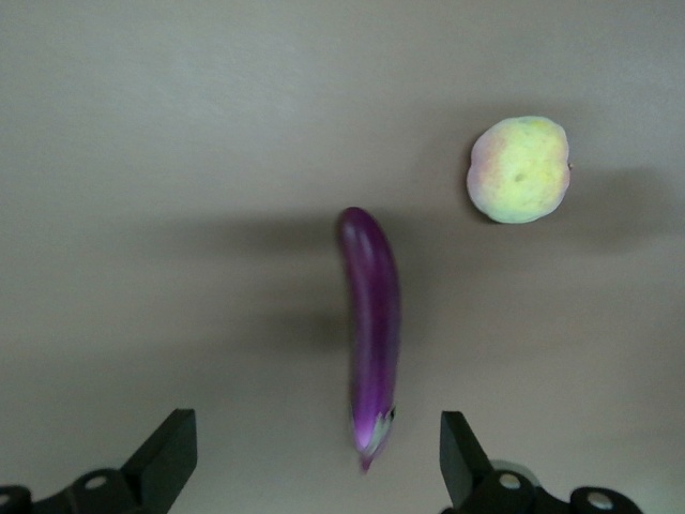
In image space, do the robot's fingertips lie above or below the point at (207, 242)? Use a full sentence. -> The robot's fingertips appear below the point at (207, 242) in the picture.
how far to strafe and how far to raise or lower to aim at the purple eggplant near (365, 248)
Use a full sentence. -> In the wrist camera view, aligning the jaws with the purple eggplant takes a move of 25 millimetres right and 58 millimetres up.
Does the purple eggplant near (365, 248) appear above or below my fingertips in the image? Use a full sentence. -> The purple eggplant near (365, 248) appears above the fingertips in the image.
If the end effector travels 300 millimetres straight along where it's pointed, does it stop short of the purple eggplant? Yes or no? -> no
